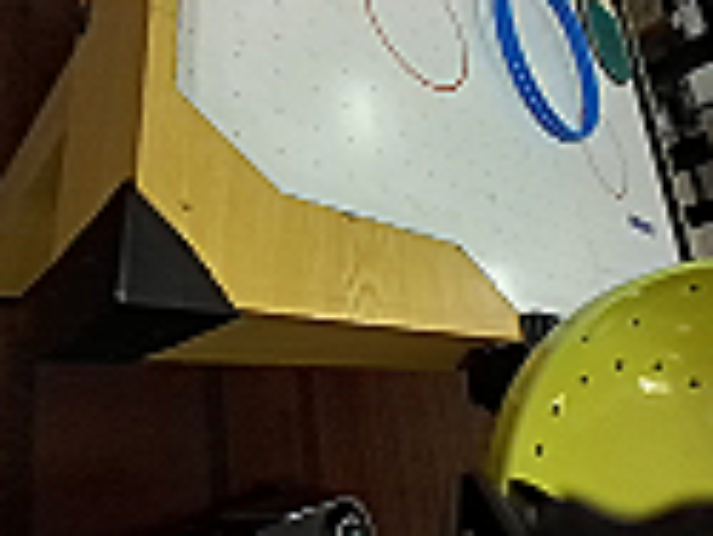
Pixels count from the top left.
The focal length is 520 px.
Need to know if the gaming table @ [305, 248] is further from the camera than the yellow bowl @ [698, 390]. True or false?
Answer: True
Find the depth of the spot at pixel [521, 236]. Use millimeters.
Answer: 443
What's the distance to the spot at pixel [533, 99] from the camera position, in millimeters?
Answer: 481
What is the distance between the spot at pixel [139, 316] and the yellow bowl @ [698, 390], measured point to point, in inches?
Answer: 8
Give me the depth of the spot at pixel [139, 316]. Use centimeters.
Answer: 18
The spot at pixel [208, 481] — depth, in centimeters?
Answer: 100
